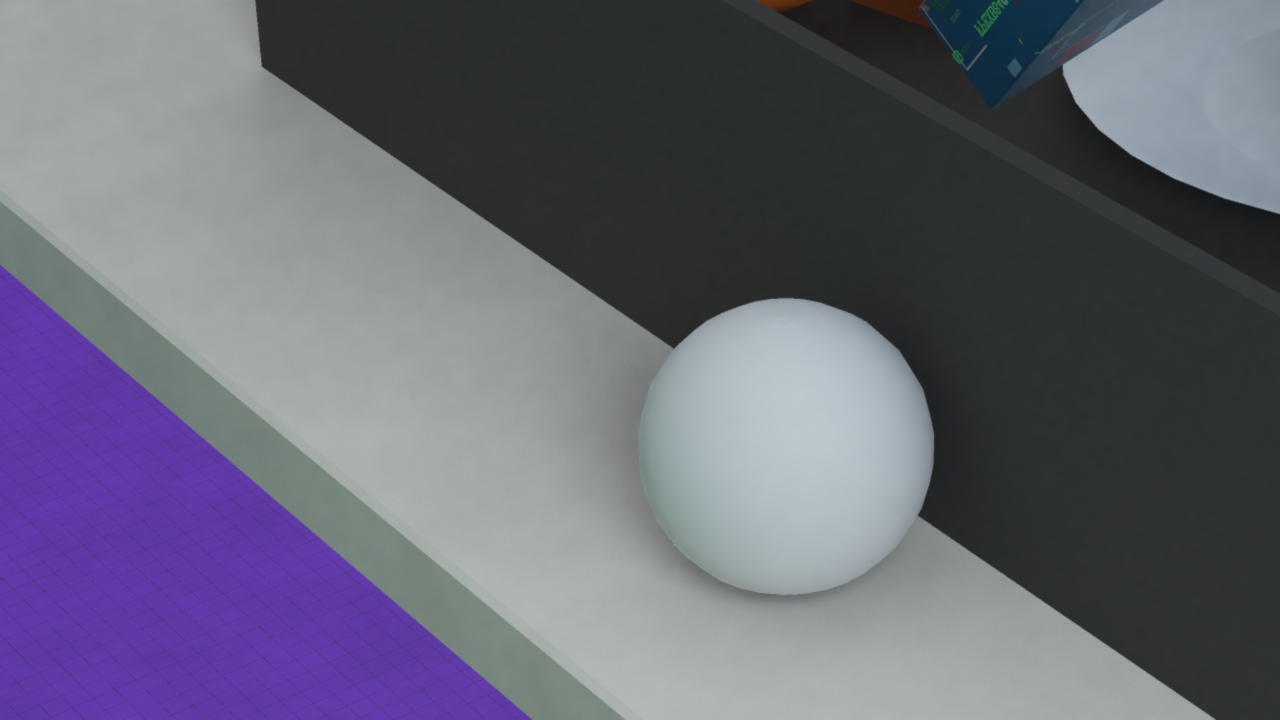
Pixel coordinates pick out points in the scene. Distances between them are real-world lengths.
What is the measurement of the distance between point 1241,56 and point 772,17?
0.871ft

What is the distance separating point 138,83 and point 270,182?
0.272 feet

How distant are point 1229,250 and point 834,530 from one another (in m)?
0.224

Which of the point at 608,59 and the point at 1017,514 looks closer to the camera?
the point at 1017,514

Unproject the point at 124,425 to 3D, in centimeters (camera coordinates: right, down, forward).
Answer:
(-30.8, 3.9, 215.1)

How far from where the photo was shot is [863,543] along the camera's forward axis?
0.886 m

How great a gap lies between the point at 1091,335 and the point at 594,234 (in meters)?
0.215

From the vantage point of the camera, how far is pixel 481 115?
106.4 cm

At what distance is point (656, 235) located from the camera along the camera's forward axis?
1006 millimetres

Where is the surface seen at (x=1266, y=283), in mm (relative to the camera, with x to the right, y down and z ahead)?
(180, -22, 1034)

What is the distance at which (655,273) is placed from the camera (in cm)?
101.3

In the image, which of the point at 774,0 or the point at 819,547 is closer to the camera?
the point at 819,547

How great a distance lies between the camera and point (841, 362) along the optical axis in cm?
88.1

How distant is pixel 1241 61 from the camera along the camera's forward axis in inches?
44.87

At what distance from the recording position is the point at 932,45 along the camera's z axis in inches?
45.82

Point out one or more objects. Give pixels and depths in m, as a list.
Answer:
- ball [785,447]: 0.871 m

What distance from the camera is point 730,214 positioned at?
0.970m

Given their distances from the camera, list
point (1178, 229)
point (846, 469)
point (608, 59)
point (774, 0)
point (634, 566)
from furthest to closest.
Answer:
point (774, 0) > point (1178, 229) > point (608, 59) > point (634, 566) > point (846, 469)
